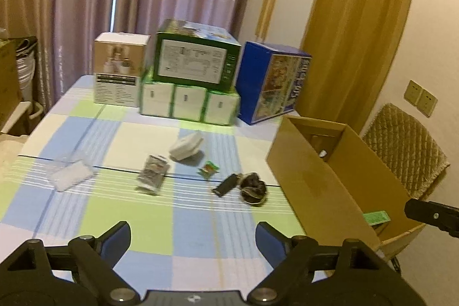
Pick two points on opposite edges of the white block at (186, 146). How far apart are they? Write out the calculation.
Actual span ≈ 7.9 cm
Opposite edges: (169, 157), (203, 137)
Apparent span = sqrt((203 - 169)^2 + (157 - 137)^2) = 39 px
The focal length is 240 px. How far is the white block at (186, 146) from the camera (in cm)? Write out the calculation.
Depth = focal length * actual span / apparent span = 240 * 7.9 / 39 = 48.6 cm
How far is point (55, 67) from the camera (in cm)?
138.9
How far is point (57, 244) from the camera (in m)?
0.308
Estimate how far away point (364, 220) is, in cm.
27.5
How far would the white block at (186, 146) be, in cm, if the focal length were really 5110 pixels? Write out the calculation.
Depth = focal length * actual span / apparent span = 5110 * 7.9 / 39 = 1035.1 cm
